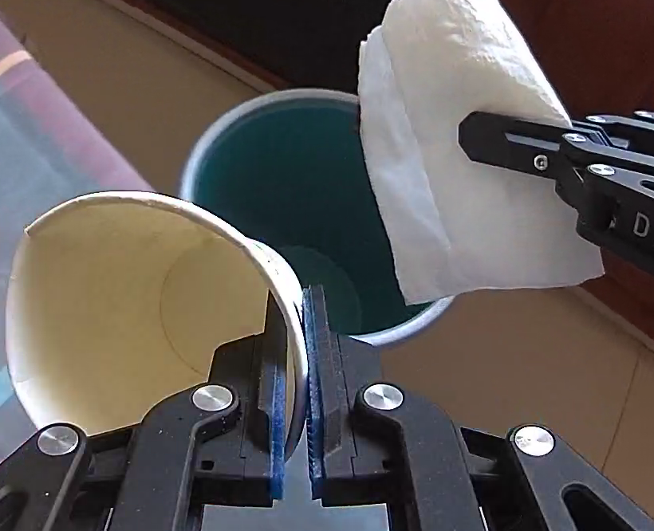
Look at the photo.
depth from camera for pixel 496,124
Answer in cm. about 15.7 centimeters
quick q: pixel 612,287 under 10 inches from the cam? no
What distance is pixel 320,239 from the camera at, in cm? about 59.4 centimeters
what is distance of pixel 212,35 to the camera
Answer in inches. about 34.2 inches
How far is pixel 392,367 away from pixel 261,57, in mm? about 592 millimeters
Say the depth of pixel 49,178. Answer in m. about 0.271 meters
